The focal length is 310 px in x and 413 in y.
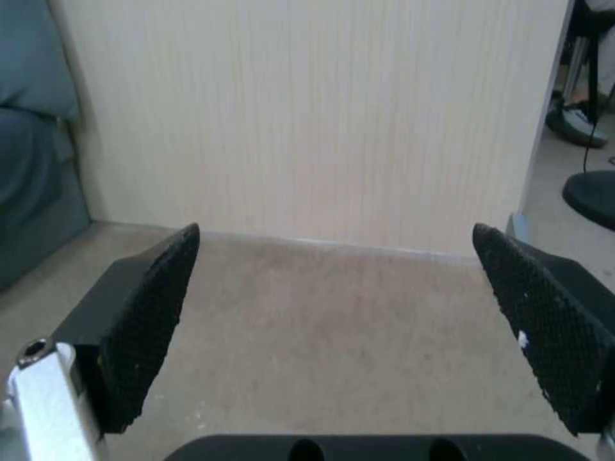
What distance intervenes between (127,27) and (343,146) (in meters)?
0.561

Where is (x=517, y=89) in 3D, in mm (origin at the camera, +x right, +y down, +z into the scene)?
(401, -209, 599)

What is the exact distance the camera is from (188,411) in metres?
0.514

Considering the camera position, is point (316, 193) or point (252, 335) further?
point (316, 193)

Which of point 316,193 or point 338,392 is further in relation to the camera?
point 316,193

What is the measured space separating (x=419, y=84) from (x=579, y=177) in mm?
835

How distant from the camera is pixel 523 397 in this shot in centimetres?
50.3

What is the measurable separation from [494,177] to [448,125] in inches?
5.25

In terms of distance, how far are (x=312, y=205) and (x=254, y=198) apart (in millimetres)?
160

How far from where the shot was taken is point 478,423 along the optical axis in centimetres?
47.8

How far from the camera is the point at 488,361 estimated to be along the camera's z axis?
1.813 feet

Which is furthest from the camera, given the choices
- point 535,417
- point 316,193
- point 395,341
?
point 316,193

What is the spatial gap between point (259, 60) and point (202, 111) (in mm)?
188

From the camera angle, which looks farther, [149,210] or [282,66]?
[149,210]

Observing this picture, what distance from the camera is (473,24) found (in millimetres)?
576

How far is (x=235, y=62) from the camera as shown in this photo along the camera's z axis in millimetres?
714

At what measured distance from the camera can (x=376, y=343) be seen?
59.7 centimetres

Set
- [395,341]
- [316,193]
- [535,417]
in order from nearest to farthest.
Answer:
[535,417] → [395,341] → [316,193]

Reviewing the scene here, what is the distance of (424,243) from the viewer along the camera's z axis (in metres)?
0.781

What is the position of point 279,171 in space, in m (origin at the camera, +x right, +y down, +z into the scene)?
(-0.074, -0.119, 0.799)

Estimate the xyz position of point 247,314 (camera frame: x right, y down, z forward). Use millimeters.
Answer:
(-130, 129, 667)

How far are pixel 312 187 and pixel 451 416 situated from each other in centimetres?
48.0

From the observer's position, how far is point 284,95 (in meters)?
0.719
